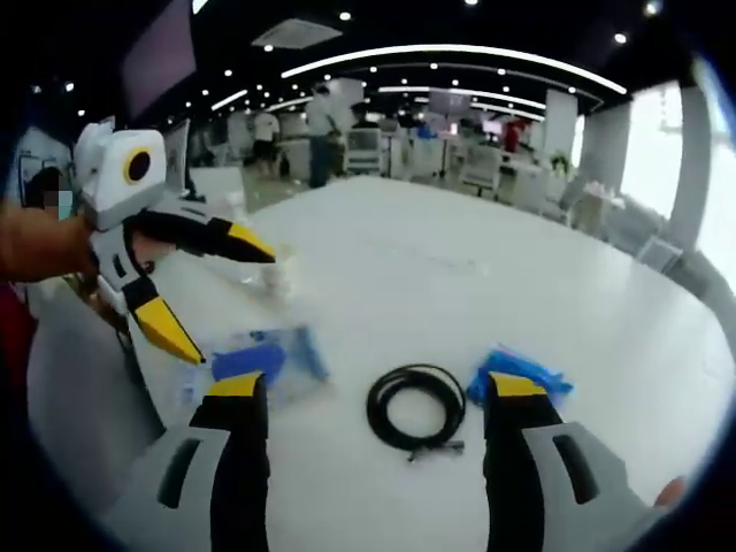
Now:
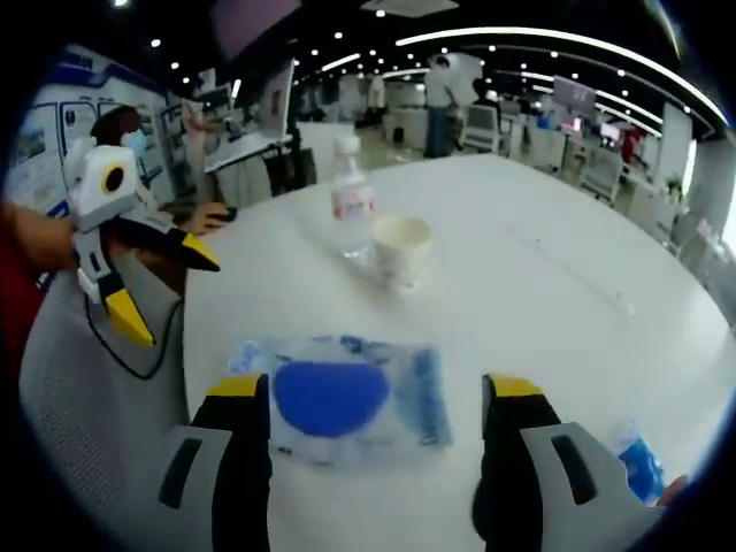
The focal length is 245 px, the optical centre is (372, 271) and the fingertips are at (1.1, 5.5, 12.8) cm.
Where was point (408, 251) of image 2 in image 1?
[282, 267]
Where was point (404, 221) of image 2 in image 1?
[279, 247]
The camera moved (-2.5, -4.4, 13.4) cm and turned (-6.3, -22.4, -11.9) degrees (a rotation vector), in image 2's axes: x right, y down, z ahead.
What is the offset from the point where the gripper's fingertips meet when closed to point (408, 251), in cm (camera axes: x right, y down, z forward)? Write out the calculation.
In image 1: (282, 267)
Lens distortion: too large to triangulate
Depth by eye: about 25.2 cm
Right of the camera = (x - centre x) * depth / focal length = (408 - 372) * 25.2 / 245 = 3.7 cm
Down from the camera = (y - centre y) * depth / focal length = (251 - 271) * 25.2 / 245 = -2.1 cm
Offset = (right, down, depth) - fingertips = (3.7, -2.1, 25.2) - (1.1, 5.5, 12.8) = (2.6, -7.6, 12.4) cm
If I closed now, would that point be between the fingertips? no
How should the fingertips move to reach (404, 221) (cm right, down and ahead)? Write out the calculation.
In image 1: (279, 247)
Lens distortion: too large to triangulate
Depth by eye: about 29.5 cm
Right of the camera: about 3.9 cm
Down from the camera: about -6.2 cm
Offset = (right, down, depth) - fingertips = (3.9, -6.2, 29.5) - (1.1, 5.5, 12.8) = (2.8, -11.7, 16.7) cm
If I closed now, would that point be between the fingertips? no
